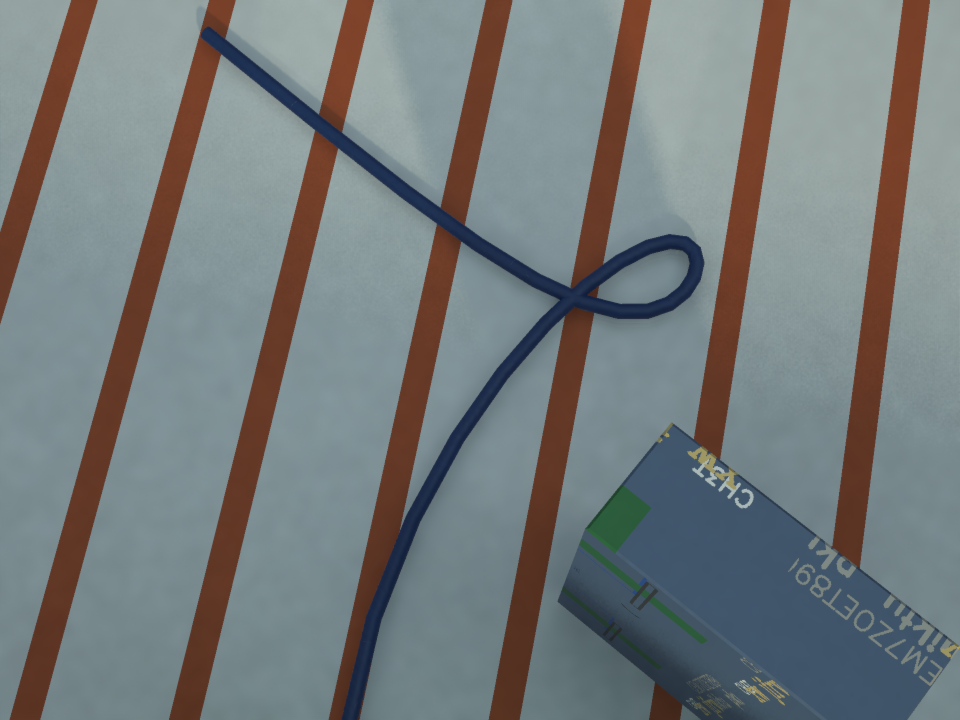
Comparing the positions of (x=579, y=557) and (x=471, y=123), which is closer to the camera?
(x=579, y=557)

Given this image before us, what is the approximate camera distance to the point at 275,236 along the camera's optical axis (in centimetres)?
59.9

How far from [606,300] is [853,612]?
231 millimetres

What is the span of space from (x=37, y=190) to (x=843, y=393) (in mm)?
347

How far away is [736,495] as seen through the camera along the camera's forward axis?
387 millimetres

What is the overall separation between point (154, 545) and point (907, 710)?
30.8 cm

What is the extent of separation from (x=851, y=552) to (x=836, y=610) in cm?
19.0

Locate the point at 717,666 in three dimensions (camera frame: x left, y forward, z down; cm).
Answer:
(-6.9, 41.7, 9.0)

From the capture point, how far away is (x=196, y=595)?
55.8 centimetres

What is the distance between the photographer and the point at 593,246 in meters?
0.60

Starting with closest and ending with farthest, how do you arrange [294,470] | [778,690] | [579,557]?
[778,690]
[579,557]
[294,470]

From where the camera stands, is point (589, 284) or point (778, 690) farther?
point (589, 284)

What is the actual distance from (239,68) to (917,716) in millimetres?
383

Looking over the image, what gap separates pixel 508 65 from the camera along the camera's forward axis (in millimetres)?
620

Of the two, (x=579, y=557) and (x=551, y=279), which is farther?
(x=551, y=279)

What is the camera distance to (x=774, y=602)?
379 mm

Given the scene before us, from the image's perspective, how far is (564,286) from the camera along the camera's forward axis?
23.06 inches

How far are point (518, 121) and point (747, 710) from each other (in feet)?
0.91

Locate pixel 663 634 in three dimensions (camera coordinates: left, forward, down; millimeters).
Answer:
(-56, 439, 84)

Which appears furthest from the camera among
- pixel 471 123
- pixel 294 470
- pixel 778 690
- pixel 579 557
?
pixel 471 123

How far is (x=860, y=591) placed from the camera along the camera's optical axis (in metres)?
0.38

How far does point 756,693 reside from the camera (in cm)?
40.8

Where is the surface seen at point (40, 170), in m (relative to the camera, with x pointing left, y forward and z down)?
(0.187, 0.608, -0.081)
